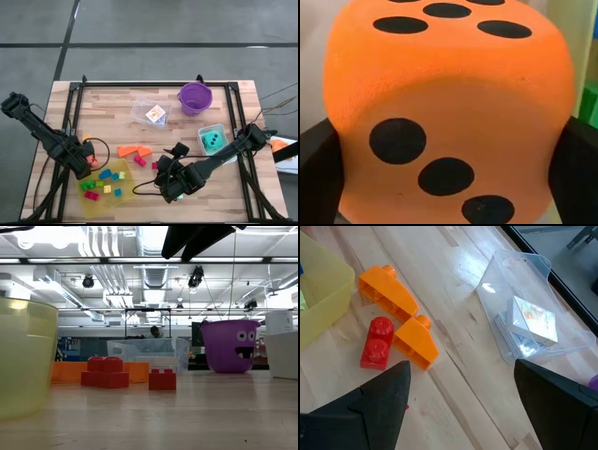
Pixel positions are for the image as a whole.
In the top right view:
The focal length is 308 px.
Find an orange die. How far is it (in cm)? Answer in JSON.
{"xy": [449, 102], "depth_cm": 8.0}
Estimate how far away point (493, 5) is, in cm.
11.0
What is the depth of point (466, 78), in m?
0.078
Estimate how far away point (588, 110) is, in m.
0.173
